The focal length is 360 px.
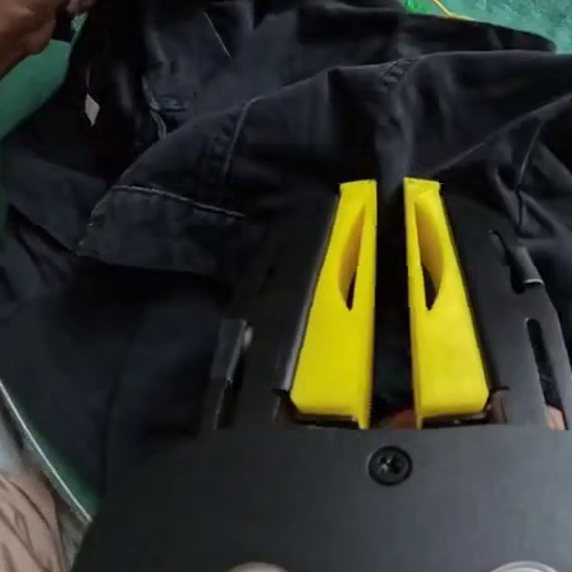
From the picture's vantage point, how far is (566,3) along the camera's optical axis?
17.2 cm

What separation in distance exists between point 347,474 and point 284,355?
2.9cm

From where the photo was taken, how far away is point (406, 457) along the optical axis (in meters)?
0.053

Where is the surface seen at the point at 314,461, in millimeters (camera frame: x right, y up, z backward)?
(3, -28, -56)

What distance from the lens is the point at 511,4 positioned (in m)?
0.191

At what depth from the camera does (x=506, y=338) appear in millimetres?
65

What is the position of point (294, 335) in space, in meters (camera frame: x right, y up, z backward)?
(0.002, -0.011, -0.078)

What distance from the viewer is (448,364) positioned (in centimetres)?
6.6

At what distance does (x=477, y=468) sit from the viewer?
0.155 ft

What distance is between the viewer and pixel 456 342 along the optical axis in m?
0.069

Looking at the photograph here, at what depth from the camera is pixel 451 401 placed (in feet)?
0.204

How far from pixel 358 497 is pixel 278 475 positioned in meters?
0.013

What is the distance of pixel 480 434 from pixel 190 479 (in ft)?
0.156

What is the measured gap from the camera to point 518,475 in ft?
0.145

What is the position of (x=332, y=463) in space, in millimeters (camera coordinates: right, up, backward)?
(6, -28, -55)
